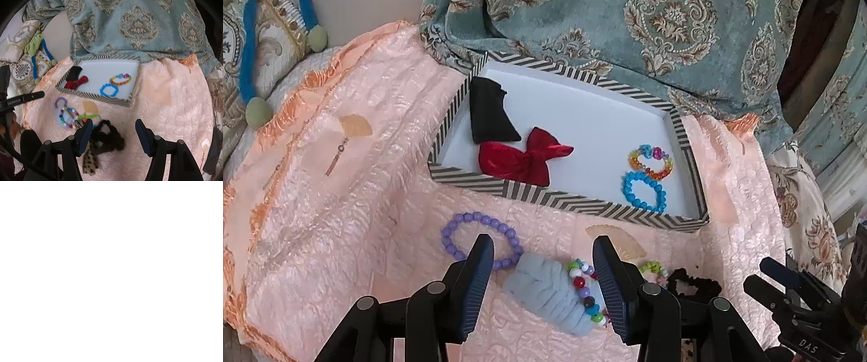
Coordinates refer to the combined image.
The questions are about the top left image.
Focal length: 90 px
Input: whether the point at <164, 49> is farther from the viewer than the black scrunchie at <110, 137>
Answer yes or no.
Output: yes
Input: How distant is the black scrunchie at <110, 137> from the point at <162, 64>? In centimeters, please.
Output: 35.1 cm
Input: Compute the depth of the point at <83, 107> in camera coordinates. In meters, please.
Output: 0.268 m
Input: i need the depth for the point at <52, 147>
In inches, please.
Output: 2.2 in
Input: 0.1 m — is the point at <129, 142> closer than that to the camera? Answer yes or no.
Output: no
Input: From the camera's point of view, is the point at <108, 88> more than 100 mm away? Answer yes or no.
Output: yes
